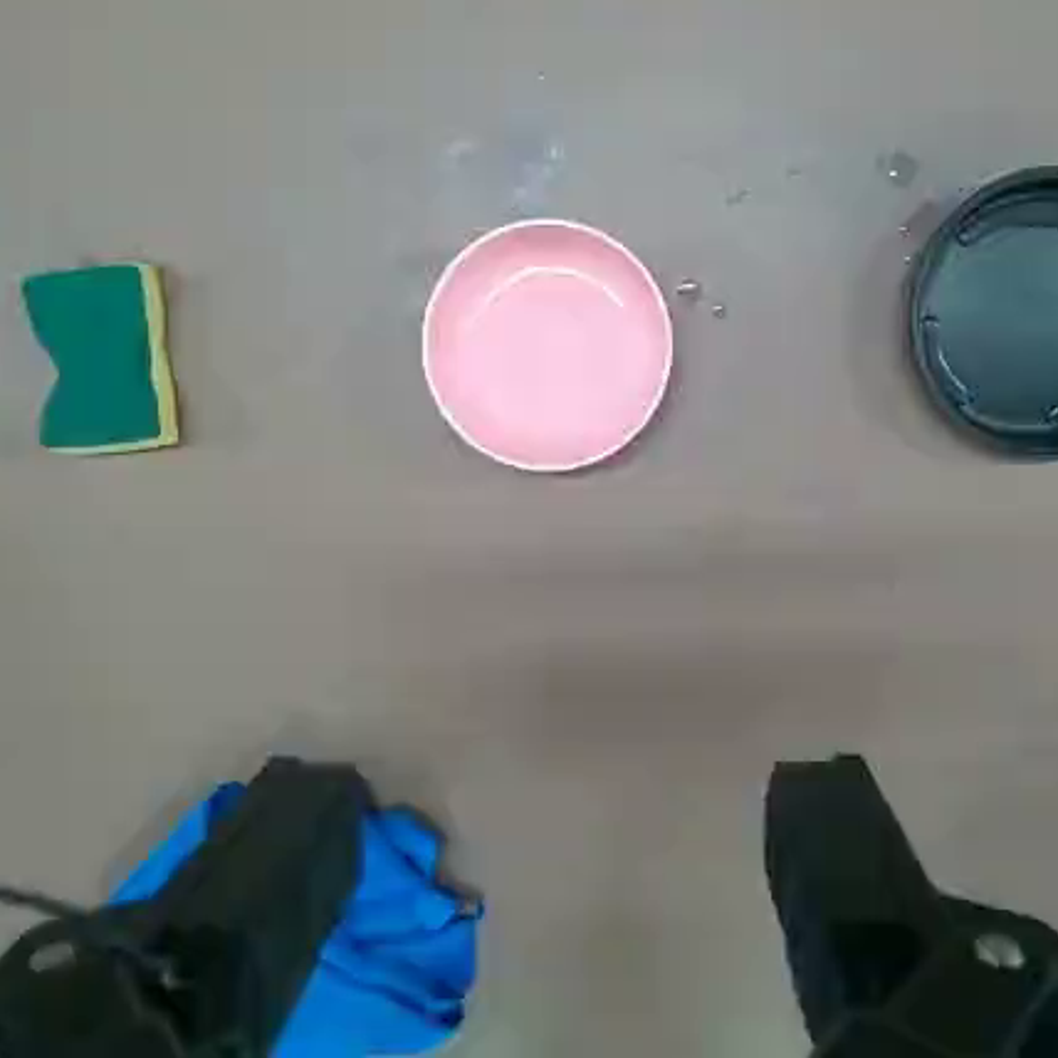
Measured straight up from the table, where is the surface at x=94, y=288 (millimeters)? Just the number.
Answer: 29
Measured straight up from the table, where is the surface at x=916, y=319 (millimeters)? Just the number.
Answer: 28
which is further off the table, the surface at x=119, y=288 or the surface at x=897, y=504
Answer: surface at x=119, y=288
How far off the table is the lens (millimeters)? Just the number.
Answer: 575
